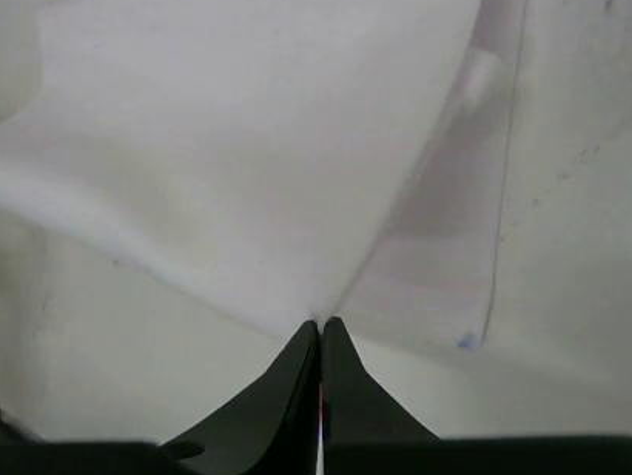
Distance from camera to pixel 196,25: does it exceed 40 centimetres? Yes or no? No
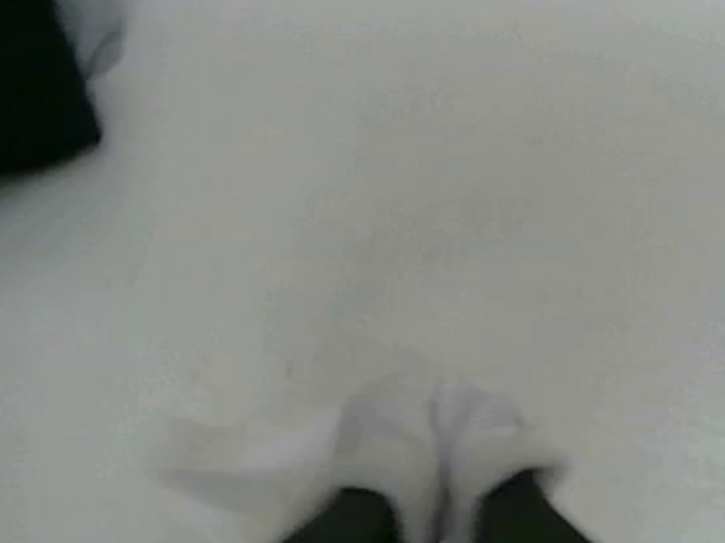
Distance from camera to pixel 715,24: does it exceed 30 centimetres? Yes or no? Yes
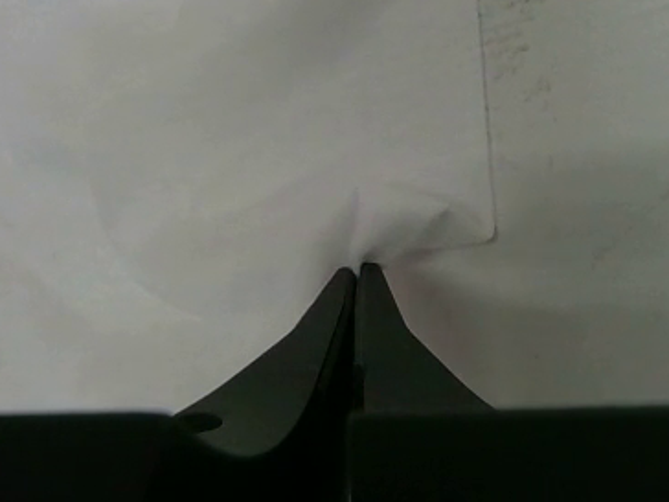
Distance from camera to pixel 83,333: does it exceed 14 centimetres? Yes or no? Yes
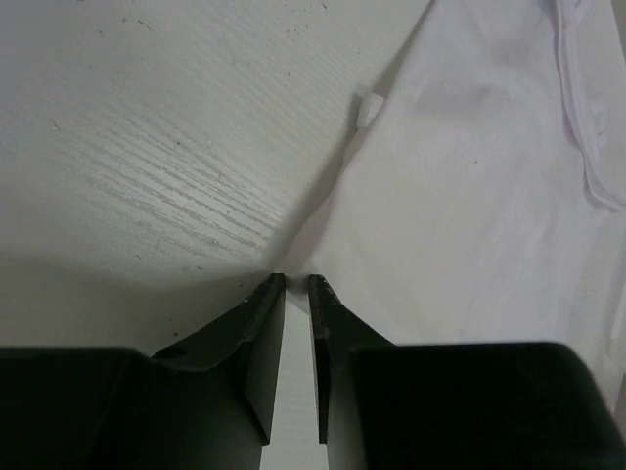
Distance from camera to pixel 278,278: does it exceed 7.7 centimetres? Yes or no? Yes
